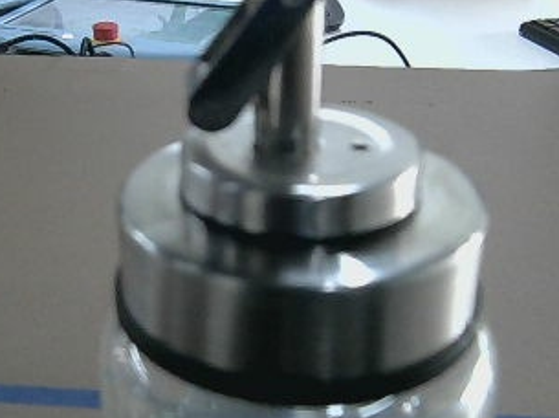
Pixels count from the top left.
- Give me the range from the camera to point 294,257. Round it. Tell me briefly.
- Maybe 10cm.
- Give me the range from the camera to point 299,0. Round it. Tell me briefly.
- Maybe 10cm.
- Give me the range from the camera to point 484,116. Round it. Tell me briefly.
- Maybe 59cm.
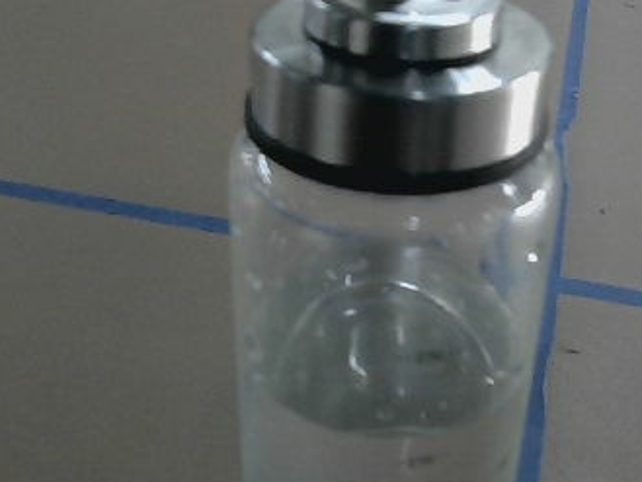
- Give me the range from the camera to point 129,397. Round it. Tell me briefly.
- Maybe 31cm.
- Give me the range from the camera to point 86,194. Round it. Tell me briefly.
- Maybe 40cm.
- Give me the range from the camera to point 100,157. Round it. Tell me briefly.
- Maybe 43cm.
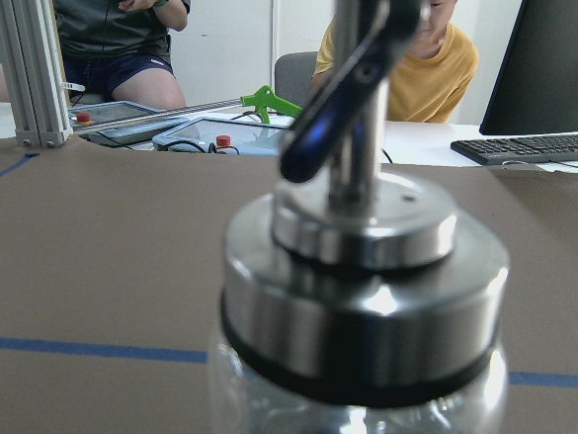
- Give me the range from the camera to point 201,215. Round it. Tell me briefly.
- Maybe 48cm.
- Give me the range from the camera to point 170,90. Round it. Tell me briefly.
- Maybe 146cm.
- Give me the range from the camera to point 565,234. Round it. Tell me briefly.
- Maybe 46cm.
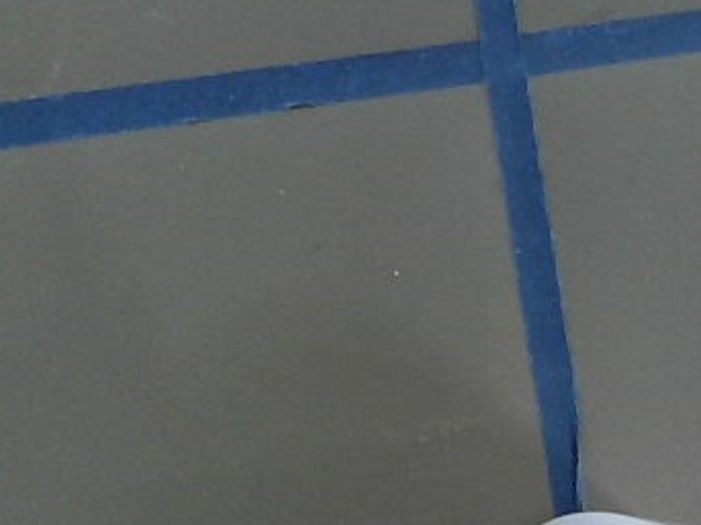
- Give me the range from the camera to point 422,489. Round it. Tell me briefly.
- Maybe 22cm.
- Give me the range from the camera to point 493,333. Round it. Tell me briefly.
- Maybe 22cm.
- Give me the range from the camera to point 683,25. Round it. Tell me briefly.
- Maybe 23cm.
